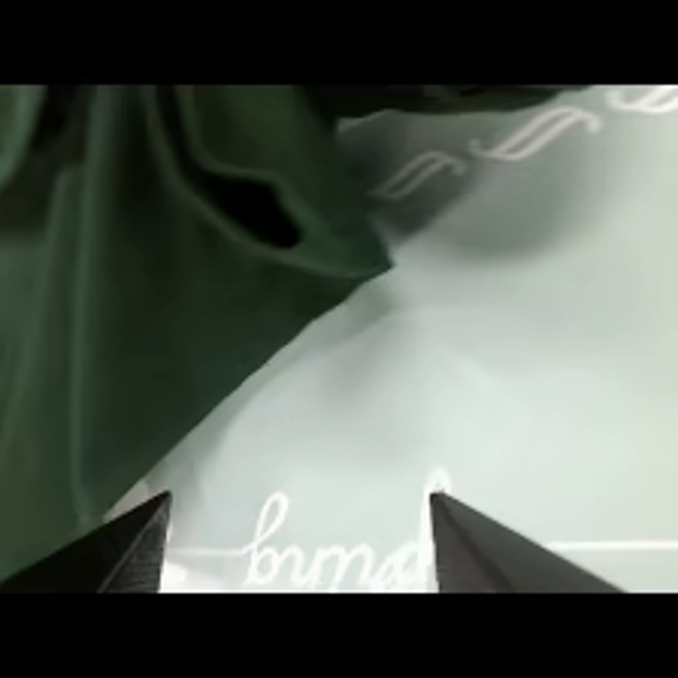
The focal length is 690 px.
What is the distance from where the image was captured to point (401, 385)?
0.227m

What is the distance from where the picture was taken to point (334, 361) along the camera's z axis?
23.8 centimetres

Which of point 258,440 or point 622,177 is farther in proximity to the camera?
point 258,440

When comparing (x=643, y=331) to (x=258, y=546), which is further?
(x=258, y=546)

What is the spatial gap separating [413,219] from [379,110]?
0.034m

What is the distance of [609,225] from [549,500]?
8.2 centimetres

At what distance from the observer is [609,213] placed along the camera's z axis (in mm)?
184

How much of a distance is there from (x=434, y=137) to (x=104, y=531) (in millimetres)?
142

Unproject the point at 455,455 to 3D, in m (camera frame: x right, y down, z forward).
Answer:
(0.052, 0.025, 0.223)

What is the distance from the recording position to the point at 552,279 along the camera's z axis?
195 mm

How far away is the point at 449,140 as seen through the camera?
201 mm

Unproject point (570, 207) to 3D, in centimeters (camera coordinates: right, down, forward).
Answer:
(7.5, -4.6, 18.8)

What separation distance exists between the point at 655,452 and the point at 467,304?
6.6cm

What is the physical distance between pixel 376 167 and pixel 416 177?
0.044 feet

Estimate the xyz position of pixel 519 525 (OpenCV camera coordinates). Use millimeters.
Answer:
(70, 46, 216)

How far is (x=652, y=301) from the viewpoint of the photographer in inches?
7.23

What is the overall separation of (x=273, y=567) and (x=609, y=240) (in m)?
0.171

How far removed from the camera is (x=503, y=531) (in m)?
0.165

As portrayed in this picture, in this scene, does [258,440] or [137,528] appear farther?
[258,440]

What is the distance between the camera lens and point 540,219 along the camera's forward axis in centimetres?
19.3

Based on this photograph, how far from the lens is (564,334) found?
197 millimetres
